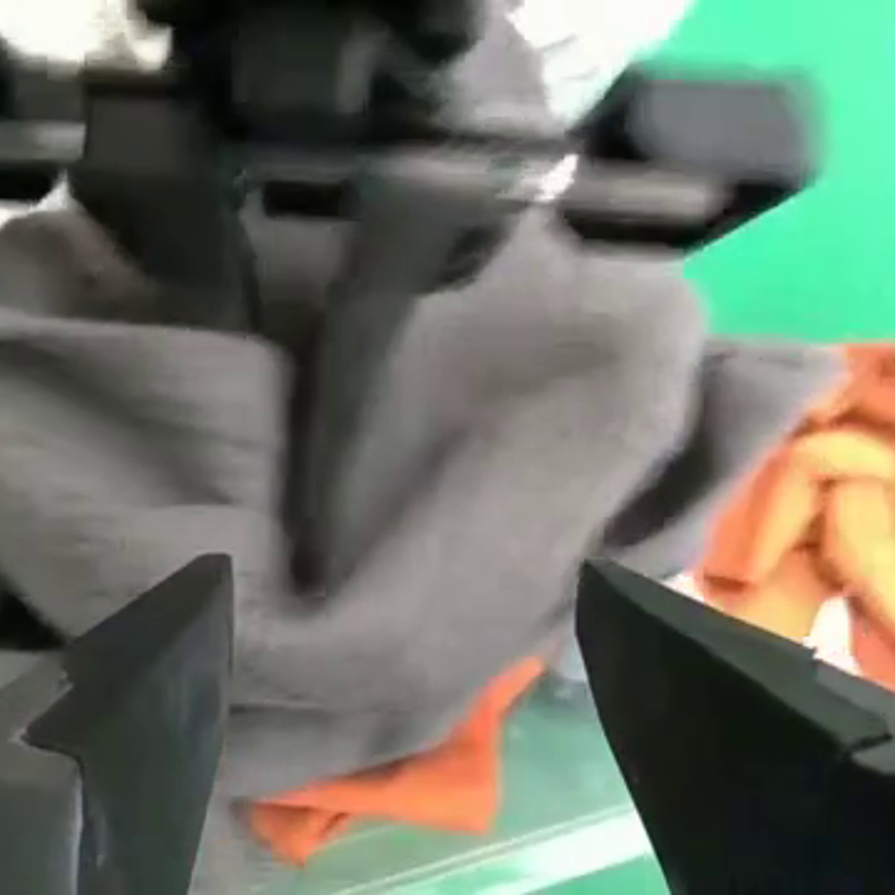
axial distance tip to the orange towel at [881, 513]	8.3 in
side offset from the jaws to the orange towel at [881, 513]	right: 8.6 in
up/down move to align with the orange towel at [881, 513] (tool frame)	down: 3.5 in
